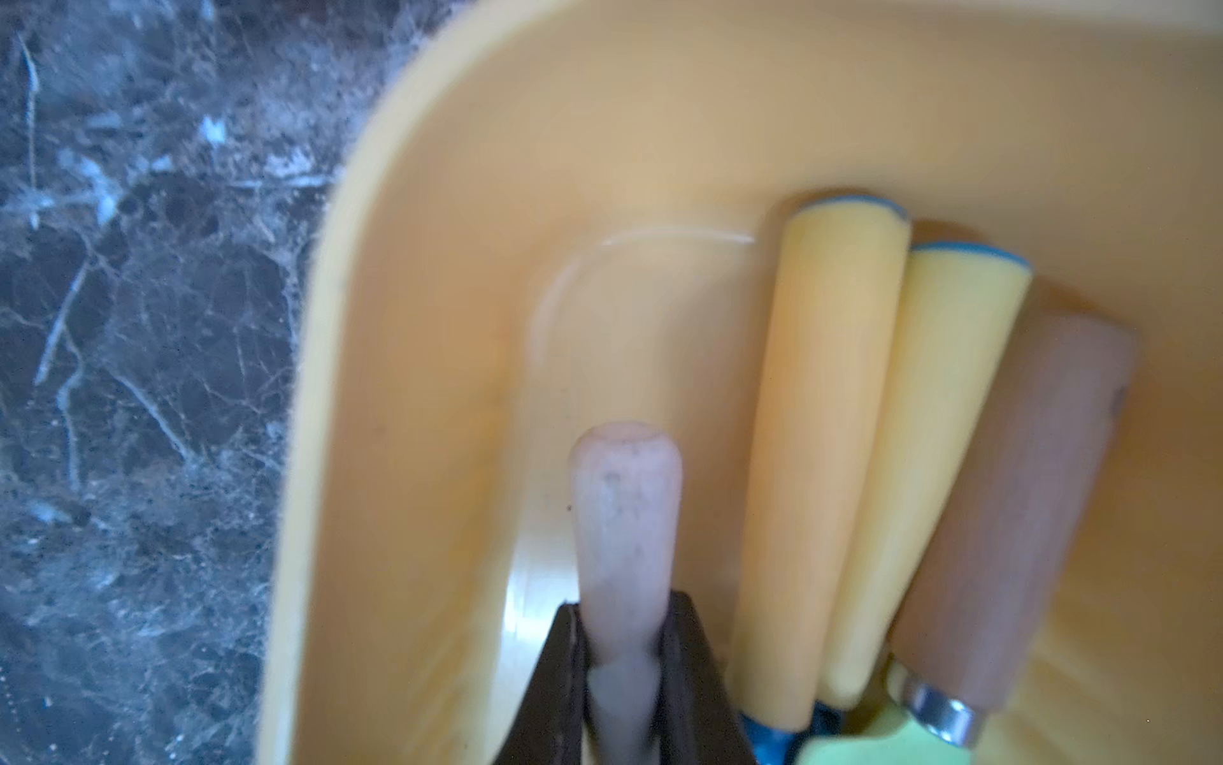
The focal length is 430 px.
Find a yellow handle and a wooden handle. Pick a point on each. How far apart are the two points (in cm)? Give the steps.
Yellow handle: pixel (847, 234), depth ≈ 8.9 cm
Wooden handle: pixel (1029, 492), depth ≈ 9.1 cm
Difference across the image ≈ 6.5 cm
Depth difference = 9.1 − 8.9 = 0.2 cm
Distance = √(difference across the image² + depth difference²) = √(6.5² + 0.2²) = 6.5 cm
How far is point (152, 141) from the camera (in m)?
0.132
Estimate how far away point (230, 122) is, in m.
0.129
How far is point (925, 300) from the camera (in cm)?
9.2
